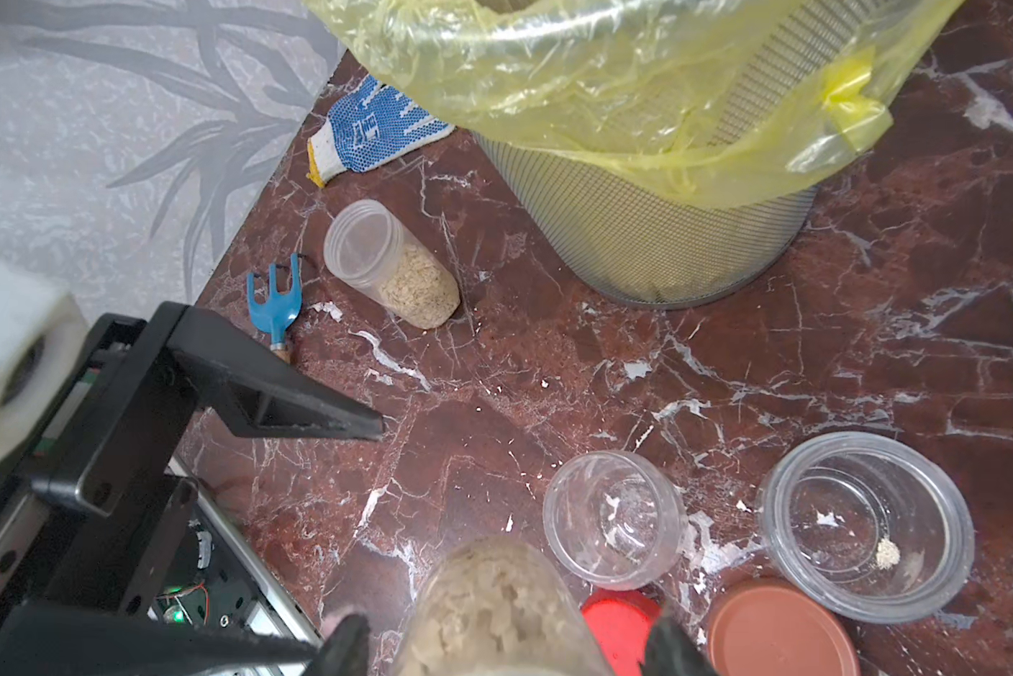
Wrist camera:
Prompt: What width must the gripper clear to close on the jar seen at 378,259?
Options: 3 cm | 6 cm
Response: 6 cm

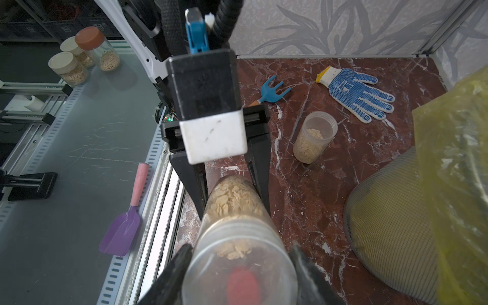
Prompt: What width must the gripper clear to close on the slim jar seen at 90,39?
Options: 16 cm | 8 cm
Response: 8 cm

